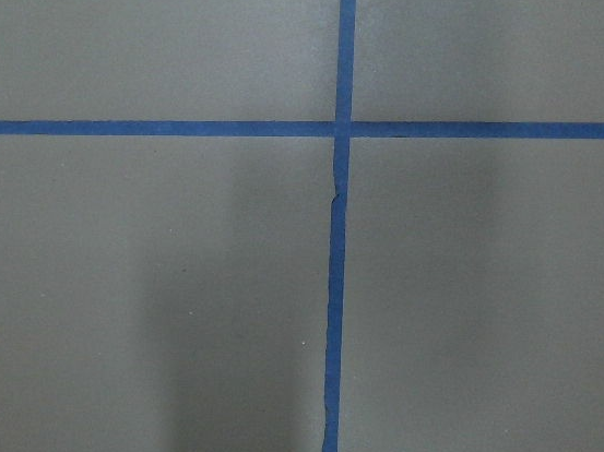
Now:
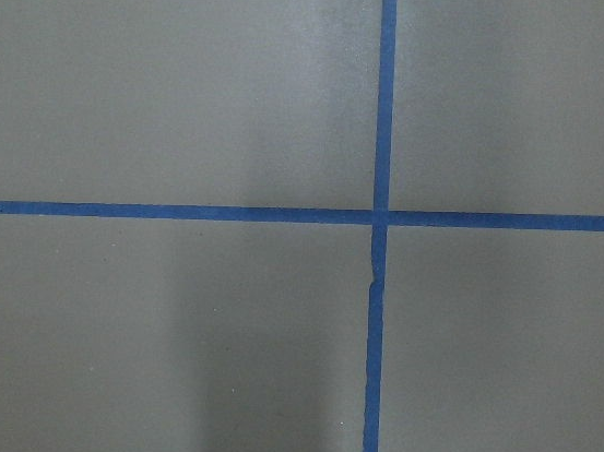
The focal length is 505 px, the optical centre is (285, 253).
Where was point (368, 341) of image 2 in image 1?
[330, 258]
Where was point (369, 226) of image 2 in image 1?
[331, 138]
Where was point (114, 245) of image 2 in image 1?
[63, 164]
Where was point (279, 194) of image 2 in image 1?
[236, 107]
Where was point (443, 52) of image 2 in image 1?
out of view
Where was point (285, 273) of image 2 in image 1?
[244, 190]
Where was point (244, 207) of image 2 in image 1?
[199, 121]
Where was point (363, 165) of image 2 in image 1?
[324, 73]
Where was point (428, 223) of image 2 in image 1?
[392, 133]
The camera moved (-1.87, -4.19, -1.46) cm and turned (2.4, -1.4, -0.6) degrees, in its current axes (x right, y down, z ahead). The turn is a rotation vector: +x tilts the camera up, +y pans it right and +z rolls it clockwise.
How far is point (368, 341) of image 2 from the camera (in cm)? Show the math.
Match in image 1: (330, 258)
Lens distortion: small
Without the rotation = (330, 258) rotated by (-2.4, 1.4, 0.6) degrees = (342, 280)
Parallax in y = 280 - 341 = -61 px
Pixels from centre = 280 - 253 = 27 px
Depth = (focal length × move down - pixels from centre × move ahead) / parallax = (505 × (-4.19) - 27 × (-1.46)) / (-61) = (-2115.95 - (-39.42)) / (-61) = -2076.53 / (-61) = 34.0 cm
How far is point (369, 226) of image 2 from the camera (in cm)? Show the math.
Match in image 1: (331, 138)
Lens distortion: small
Without the rotation = (331, 138) rotated by (-2.4, 1.4, 0.6) degrees = (344, 160)
Parallax in y = 160 - 226 = -66 px
Pixels from centre = 160 - 253 = -93 px
Depth = (focal length × move down - pixels from centre × move ahead) / parallax = (505 × (-4.19) - (-93) × (-1.46)) / (-66) = (-2115.95 - 135.78) / (-66) = -2251.73 / (-66) = 34.1 cm
